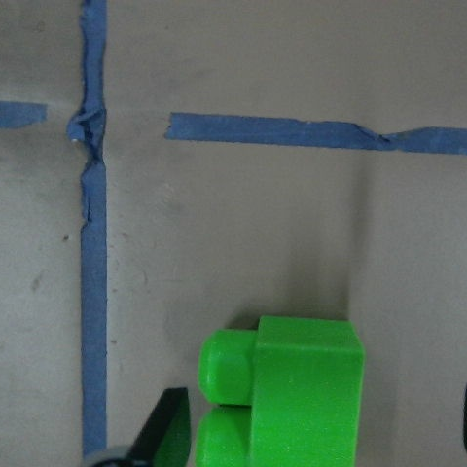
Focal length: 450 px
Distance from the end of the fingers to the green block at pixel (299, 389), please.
Roughly 1.1cm.

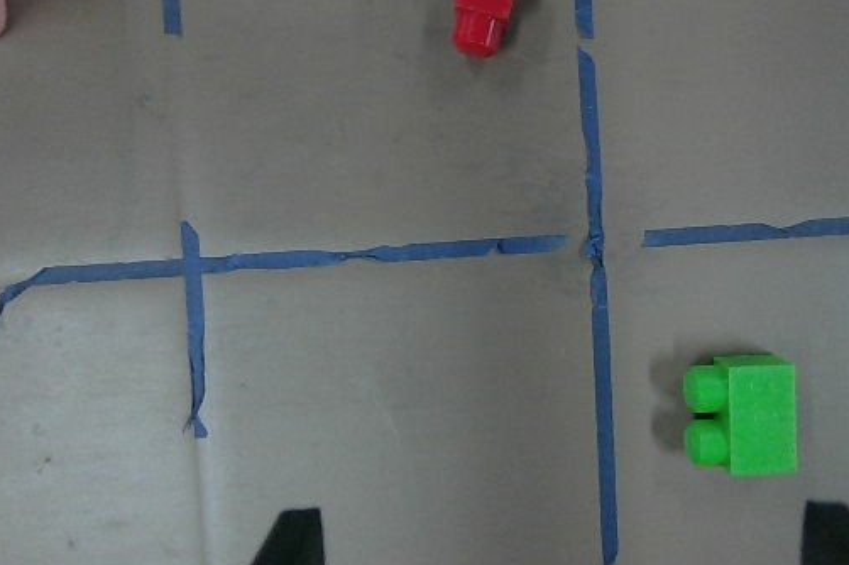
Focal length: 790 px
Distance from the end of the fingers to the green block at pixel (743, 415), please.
Roughly 30.7cm.

